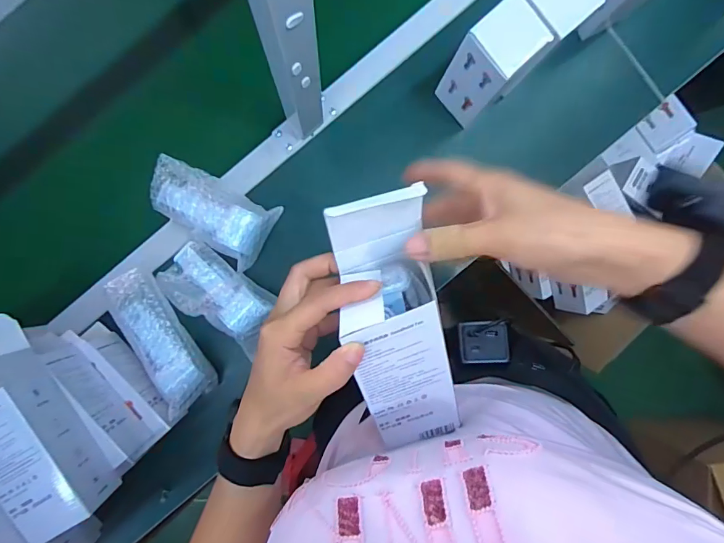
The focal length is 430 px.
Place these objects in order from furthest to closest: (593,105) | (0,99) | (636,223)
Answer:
(593,105)
(0,99)
(636,223)

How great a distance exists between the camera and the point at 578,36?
0.672 m

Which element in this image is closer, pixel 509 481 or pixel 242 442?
pixel 509 481

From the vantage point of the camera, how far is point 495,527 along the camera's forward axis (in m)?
0.206

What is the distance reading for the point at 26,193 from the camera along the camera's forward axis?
2.301 ft

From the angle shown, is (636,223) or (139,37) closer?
(636,223)

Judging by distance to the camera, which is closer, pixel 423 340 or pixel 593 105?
pixel 423 340

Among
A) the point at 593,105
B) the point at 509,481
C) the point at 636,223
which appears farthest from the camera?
the point at 593,105

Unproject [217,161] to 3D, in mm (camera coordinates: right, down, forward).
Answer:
(-327, -246, 980)

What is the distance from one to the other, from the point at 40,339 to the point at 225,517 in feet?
1.172

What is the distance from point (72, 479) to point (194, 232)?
1.074 feet

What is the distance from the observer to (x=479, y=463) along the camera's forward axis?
0.796 feet

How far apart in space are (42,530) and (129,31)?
724 millimetres

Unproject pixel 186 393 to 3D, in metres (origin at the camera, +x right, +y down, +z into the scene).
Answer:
(-0.238, 0.167, 0.569)

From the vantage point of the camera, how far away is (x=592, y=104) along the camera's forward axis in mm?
707

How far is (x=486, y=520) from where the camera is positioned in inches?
8.31

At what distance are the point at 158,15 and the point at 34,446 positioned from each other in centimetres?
71.4

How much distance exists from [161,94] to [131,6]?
0.144 m

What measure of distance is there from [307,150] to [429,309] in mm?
443

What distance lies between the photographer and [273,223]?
2.033 feet

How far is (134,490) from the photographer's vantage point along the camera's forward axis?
0.623 m

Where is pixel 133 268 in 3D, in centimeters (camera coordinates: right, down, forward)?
(-31.9, -0.4, 59.4)

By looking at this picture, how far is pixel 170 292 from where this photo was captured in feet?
1.999
